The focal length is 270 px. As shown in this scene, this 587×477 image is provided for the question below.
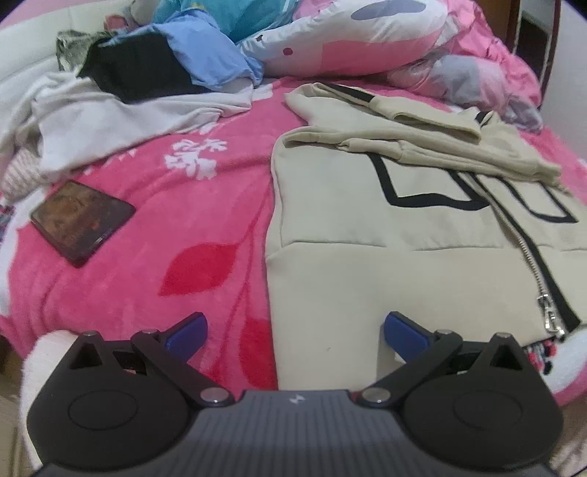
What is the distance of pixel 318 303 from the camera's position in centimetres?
14.9

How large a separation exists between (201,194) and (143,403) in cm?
20.2

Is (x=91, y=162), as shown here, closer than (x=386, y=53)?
Yes

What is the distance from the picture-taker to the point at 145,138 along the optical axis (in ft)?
0.98

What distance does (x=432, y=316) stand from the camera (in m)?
0.14

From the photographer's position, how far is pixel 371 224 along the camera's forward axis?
194mm

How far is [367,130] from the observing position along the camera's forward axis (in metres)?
0.28

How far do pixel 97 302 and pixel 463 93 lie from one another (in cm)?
74.8

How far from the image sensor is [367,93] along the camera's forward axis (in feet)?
1.26

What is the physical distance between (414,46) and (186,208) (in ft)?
1.99

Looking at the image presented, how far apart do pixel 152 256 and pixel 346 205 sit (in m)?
0.15

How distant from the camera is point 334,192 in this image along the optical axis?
216mm

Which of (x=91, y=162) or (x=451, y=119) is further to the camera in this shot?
(x=451, y=119)

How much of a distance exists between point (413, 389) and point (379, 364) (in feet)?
0.22

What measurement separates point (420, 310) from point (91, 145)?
397mm

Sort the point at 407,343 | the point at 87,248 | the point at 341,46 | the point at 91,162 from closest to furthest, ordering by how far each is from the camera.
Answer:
the point at 407,343 → the point at 87,248 → the point at 91,162 → the point at 341,46

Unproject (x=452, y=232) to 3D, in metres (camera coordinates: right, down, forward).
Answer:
(0.126, -0.014, 0.195)

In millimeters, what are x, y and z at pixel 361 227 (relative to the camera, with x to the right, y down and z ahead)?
(47, -16, 190)

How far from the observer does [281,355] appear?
0.13 meters

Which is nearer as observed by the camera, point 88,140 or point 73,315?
point 73,315

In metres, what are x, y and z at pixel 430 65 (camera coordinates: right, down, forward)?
(0.326, -0.448, 0.486)

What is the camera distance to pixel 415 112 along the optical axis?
1.156 feet

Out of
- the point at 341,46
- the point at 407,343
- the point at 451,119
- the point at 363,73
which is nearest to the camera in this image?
the point at 407,343
